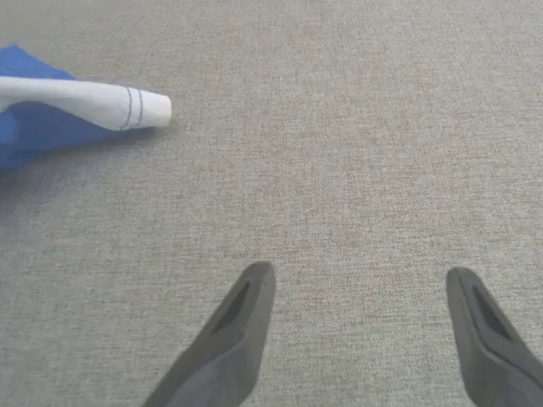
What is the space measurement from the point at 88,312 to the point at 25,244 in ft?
0.155

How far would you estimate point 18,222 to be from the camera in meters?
0.201

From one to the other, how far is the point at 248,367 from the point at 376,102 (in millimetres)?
167

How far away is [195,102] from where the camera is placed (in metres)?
0.237

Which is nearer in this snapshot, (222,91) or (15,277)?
(15,277)

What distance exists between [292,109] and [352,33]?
83 mm

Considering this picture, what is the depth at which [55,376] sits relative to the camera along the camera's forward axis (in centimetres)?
15.6

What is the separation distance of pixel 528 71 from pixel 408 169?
0.104 meters

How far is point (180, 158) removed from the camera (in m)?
0.210

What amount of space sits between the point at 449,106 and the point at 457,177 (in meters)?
0.050

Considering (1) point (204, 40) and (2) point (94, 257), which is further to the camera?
(1) point (204, 40)

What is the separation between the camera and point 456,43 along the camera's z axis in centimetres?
24.6

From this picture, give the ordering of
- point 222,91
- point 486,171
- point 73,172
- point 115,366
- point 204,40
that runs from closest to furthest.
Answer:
1. point 115,366
2. point 486,171
3. point 73,172
4. point 222,91
5. point 204,40

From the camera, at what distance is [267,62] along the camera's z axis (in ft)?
0.836

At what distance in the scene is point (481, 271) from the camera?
14.7 centimetres

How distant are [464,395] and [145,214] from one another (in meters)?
0.141

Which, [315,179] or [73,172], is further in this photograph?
[73,172]

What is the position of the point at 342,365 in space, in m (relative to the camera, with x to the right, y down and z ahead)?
(0.023, 0.053, 0.137)

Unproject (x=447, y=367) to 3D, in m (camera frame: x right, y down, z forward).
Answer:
(0.056, 0.053, 0.129)

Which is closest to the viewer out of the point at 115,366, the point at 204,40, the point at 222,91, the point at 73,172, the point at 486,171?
the point at 115,366

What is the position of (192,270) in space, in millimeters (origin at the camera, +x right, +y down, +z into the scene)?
(-29, 26, 169)

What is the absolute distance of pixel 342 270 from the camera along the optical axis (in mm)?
157

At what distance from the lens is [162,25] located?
0.306 meters
